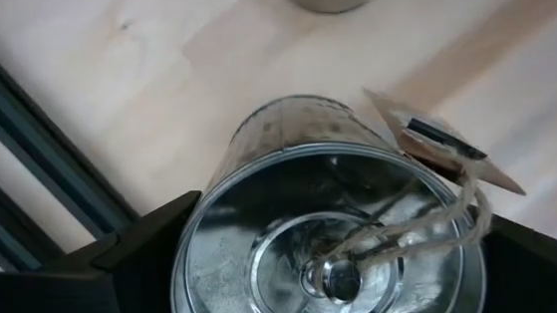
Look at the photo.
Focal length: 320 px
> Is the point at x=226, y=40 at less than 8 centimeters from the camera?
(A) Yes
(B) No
B
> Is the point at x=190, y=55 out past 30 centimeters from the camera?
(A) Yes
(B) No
B
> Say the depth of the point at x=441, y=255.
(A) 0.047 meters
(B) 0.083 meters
B
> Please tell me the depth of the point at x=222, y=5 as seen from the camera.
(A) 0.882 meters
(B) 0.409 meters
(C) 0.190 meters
C
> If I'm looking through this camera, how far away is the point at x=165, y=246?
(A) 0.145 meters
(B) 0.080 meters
B
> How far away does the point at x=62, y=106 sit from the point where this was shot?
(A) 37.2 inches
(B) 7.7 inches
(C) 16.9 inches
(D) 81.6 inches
B
